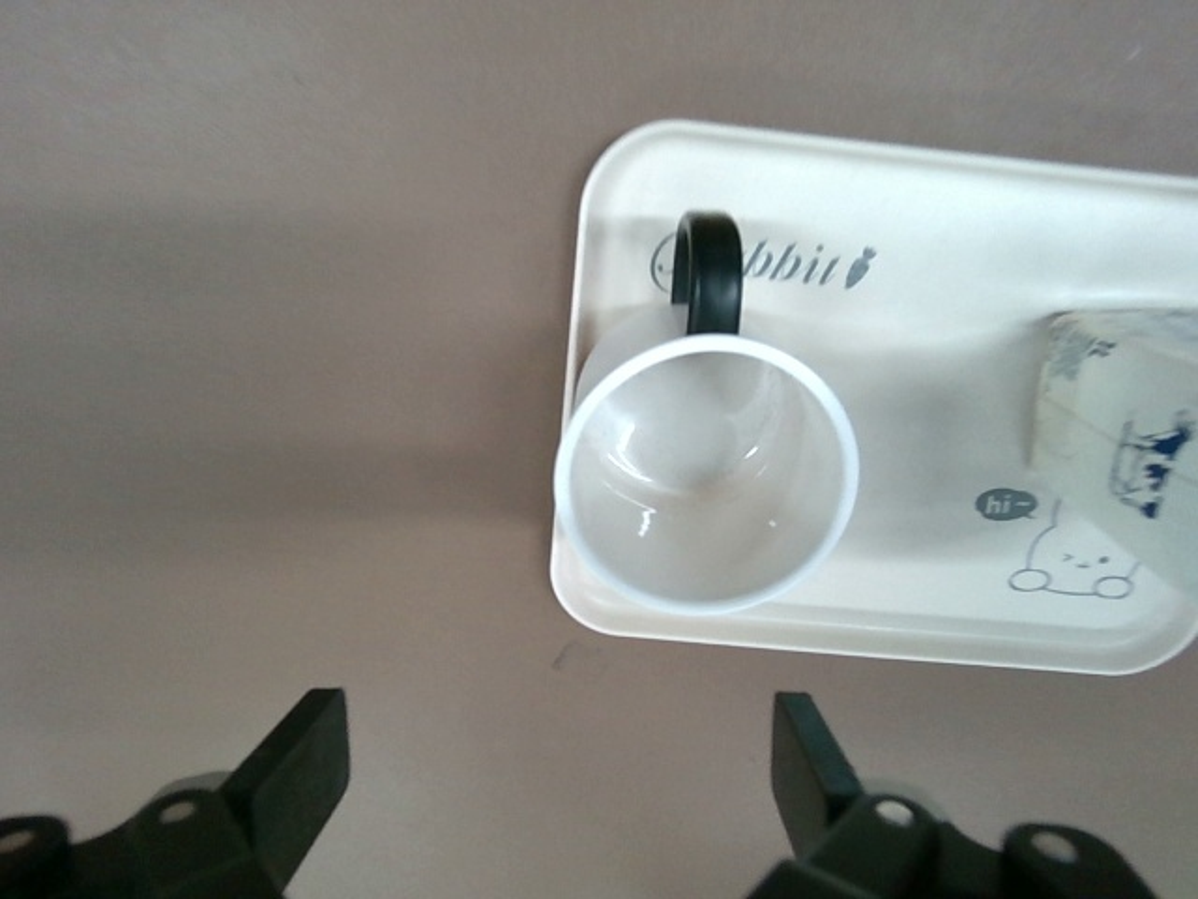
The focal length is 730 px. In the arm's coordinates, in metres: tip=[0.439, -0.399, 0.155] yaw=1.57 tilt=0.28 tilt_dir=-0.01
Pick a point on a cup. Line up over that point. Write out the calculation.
Cup: pixel (704, 469)
Going straight down, the gripper lands at: (572, 564)
Error right in the image: about 0.054 m
Error up in the image: about -0.002 m
Image right, in the arm's axes = (cos(yaw), sin(yaw)) = (cos(1.57), sin(1.57)) = (0.001, 1.000)
Image up, in the arm's axes = (-sin(yaw), cos(yaw)) = (-1.000, 0.001)
Move = error right * image right + error up * image up = 0.054 * (0.001, 1.000) + (-0.002) * (-1.000, 0.001) = (0.002, 0.054) m
Goal = tip + move = (0.439, -0.399) + (0.002, 0.054) = (0.441, -0.345) m
Distance to move = sqrt(0.002^2 + 0.054^2) = 0.054 m
Lined up already (within 0.02 m)? 0.054 >= 0.02, so no
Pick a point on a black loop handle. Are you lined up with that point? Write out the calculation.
Black loop handle: pixel (708, 276)
Going straight down, the gripper lands at: (572, 564)
Error right in the image: about 0.043 m
Error up in the image: about 0.089 m
Image right, in the arm's axes = (cos(yaw), sin(yaw)) = (cos(1.57), sin(1.57)) = (0.001, 1.000)
Image up, in the arm's axes = (-sin(yaw), cos(yaw)) = (-1.000, 0.001)
Move = error right * image right + error up * image up = 0.043 * (0.001, 1.000) + 0.089 * (-1.000, 0.001) = (-0.089, 0.043) m
Goal = tip + move = (0.439, -0.399) + (-0.089, 0.043) = (0.350, -0.356) m
Distance to move = sqrt((-0.089)^2 + 0.043^2) = 0.099 m
Lined up (within 0.02 m)? 0.099 >= 0.02, so no
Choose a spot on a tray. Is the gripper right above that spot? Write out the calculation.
Tray: pixel (908, 270)
Going straight down, the gripper lands at: (572, 564)
Error right in the image: about 0.132 m
Error up in the image: about 0.081 m
Image right, in the arm's axes = (cos(yaw), sin(yaw)) = (cos(1.57), sin(1.57)) = (0.001, 1.000)
Image up, in the arm's axes = (-sin(yaw), cos(yaw)) = (-1.000, 0.001)
Move = error right * image right + error up * image up = 0.132 * (0.001, 1.000) + 0.081 * (-1.000, 0.001) = (-0.081, 0.132) m
Goal = tip + move = (0.439, -0.399) + (-0.081, 0.132) = (0.358, -0.267) m
Distance to move = sqrt((-0.081)^2 + 0.132^2) = 0.155 m
Lined up (within 0.02 m)? 0.155 >= 0.02, so no
